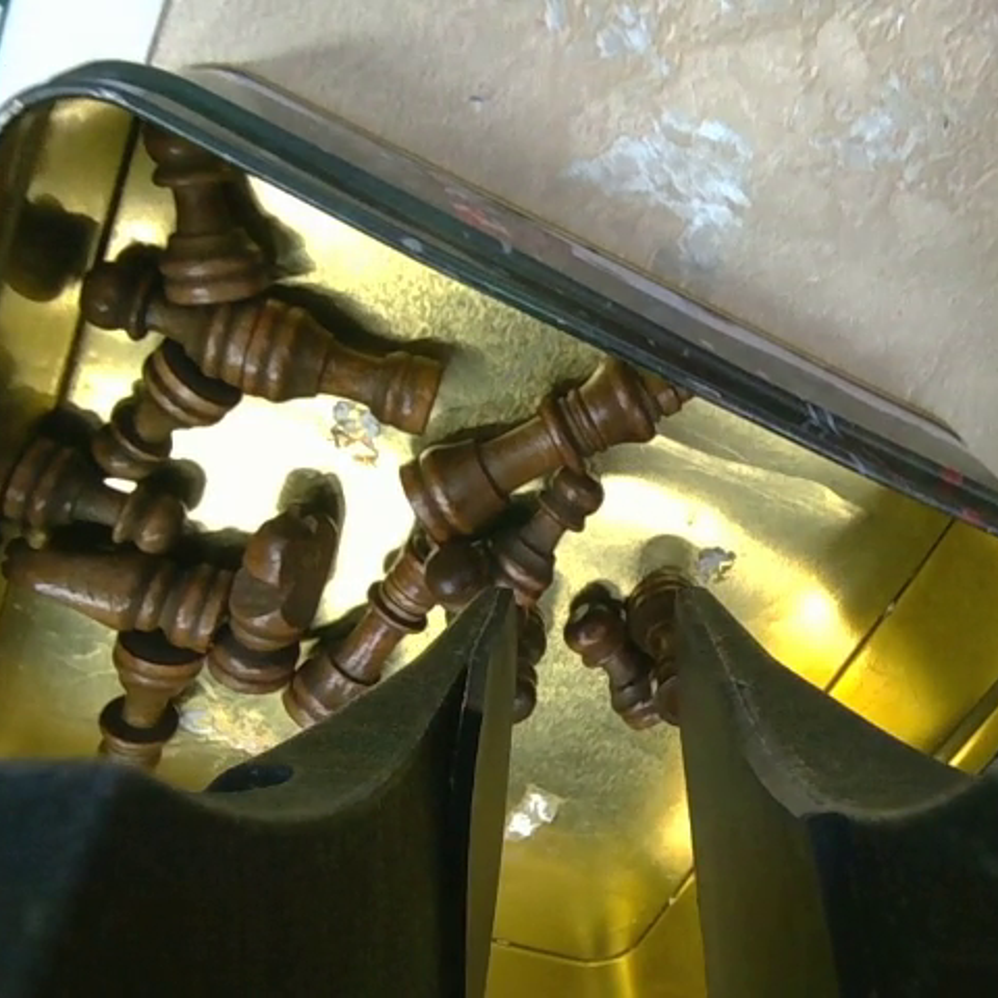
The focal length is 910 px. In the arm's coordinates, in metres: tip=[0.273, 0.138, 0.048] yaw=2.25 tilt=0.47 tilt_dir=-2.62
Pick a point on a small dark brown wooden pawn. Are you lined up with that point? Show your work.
Small dark brown wooden pawn: pixel (53, 493)
Going straight down, the gripper lands at: (586, 533)
Error right in the picture ≈ -0.091 m
Error up in the picture ≈ 0.017 m
Picture right, in the arm's axes = (cos(yaw), sin(yaw)) = (cos(2.25), sin(2.25)) = (-0.628, 0.778)
Picture up, in the arm's axes = (-sin(yaw), cos(yaw)) = (-0.778, -0.628)
Move = error right × picture right + error up × picture up = -0.091 × (-0.628, 0.778) + 0.017 × (-0.778, -0.628) = (0.044, -0.081) m
Target = tip + move = (0.273, 0.138) + (0.044, -0.081) = (0.317, 0.057) m
Distance to move = √(0.044² + (-0.081)²) = 0.092 m
Lined up (within 0.02 m)? 0.092 ≥ 0.02, so no
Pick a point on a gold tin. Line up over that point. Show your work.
Gold tin: pixel (915, 591)
Going straight down, the gripper lands at: (586, 533)
Error right in the picture ≈ 0.072 m
Error up in the picture ≈ -0.021 m
Picture right, in the arm's axes = (cos(yaw), sin(yaw)) = (cos(2.25), sin(2.25)) = (-0.628, 0.778)
Picture up, in the arm's axes = (-sin(yaw), cos(yaw)) = (-0.778, -0.628)
Move = error right × picture right + error up × picture up = 0.072 × (-0.628, 0.778) + (-0.021) × (-0.778, -0.628) = (-0.029, 0.069) m
Target = tip + move = (0.273, 0.138) + (-0.029, 0.069) = (0.244, 0.207) m
Distance to move = √((-0.029)² + 0.069²) = 0.075 m
Lined up before moving (within 0.02 m)? 0.075 ≥ 0.02, so no
